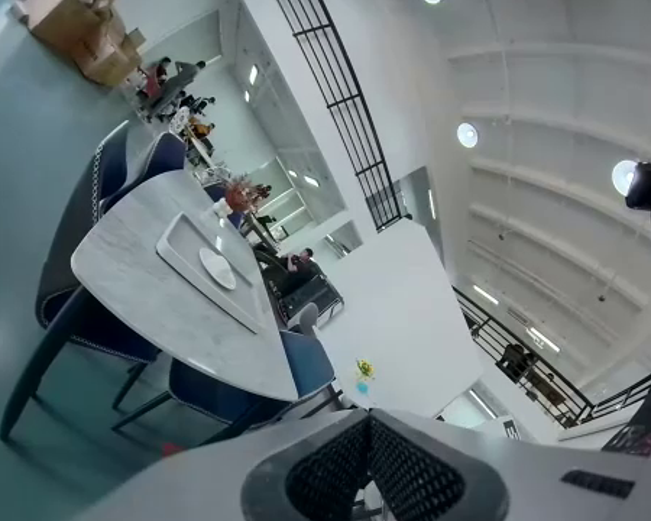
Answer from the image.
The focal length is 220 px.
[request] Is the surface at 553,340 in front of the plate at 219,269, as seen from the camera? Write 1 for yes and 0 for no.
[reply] 0
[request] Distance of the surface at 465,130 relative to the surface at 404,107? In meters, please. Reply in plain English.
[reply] In the real scene, the surface at 404,107 and the surface at 465,130 are separated by 1.346 meters, point to point.
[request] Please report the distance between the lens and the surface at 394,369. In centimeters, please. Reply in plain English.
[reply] The distance from the camera to the surface at 394,369 is 296.0 centimeters.
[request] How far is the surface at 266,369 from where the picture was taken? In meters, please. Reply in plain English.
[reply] In camera coordinates, the surface at 266,369 has a depth of 0.550 meters.
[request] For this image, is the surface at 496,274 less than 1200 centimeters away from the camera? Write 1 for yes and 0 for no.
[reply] 1
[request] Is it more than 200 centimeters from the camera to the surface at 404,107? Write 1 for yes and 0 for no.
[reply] 1
